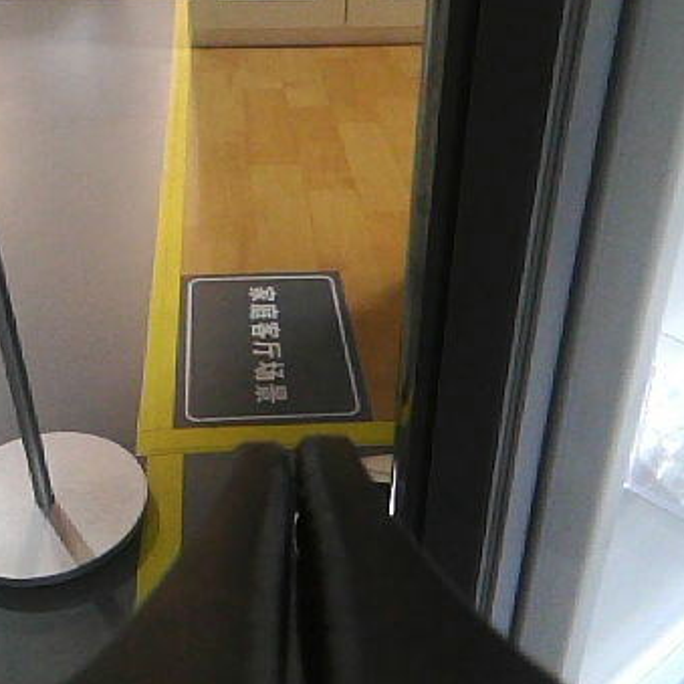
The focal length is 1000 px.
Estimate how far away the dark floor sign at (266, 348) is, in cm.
175.0
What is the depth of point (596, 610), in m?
0.586
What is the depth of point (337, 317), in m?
1.836
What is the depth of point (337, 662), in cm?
7.6
